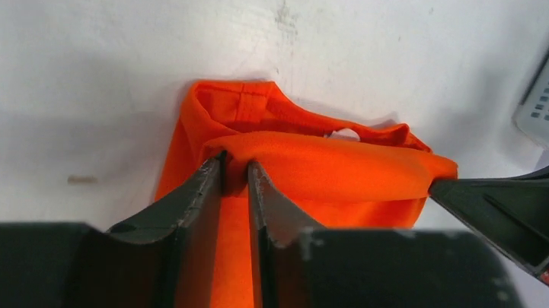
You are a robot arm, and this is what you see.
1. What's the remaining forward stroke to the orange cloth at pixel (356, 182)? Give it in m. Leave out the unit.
0.027
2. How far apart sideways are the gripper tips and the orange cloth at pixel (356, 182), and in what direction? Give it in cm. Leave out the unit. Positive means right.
7.7
